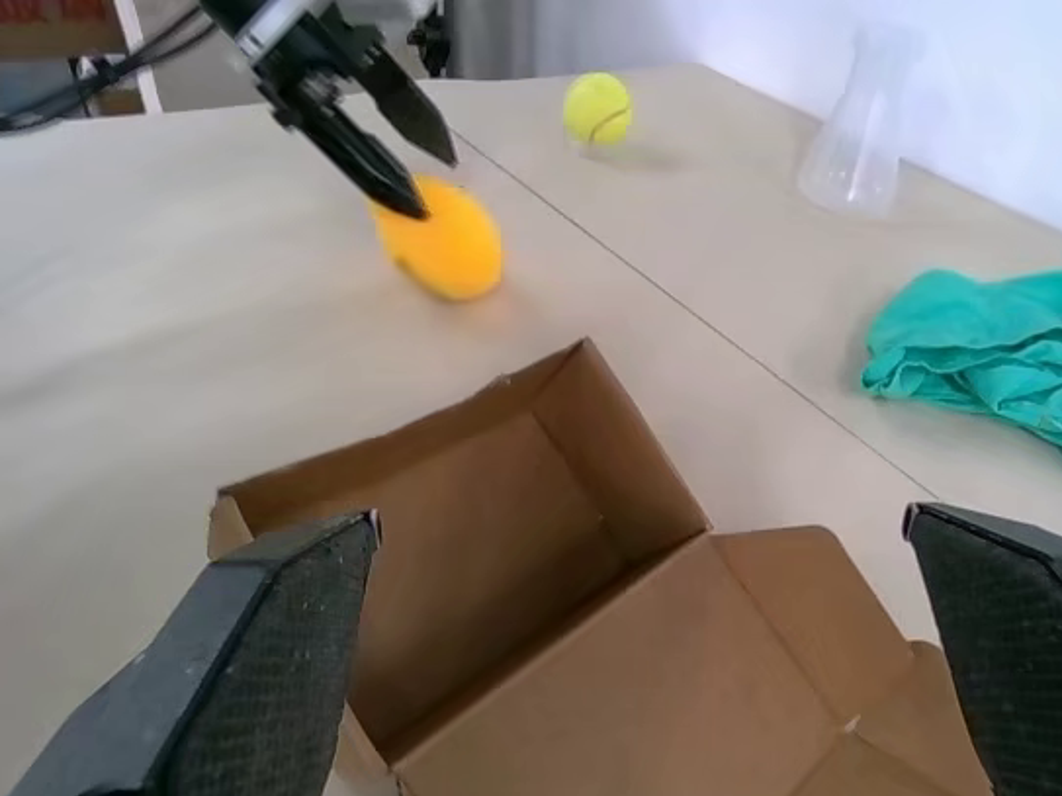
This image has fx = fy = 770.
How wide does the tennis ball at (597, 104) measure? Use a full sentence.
The width of the tennis ball at (597, 104) is 5.6 cm.
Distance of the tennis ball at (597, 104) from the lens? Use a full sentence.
The range from the camera to the tennis ball at (597, 104) is 61.9 cm.
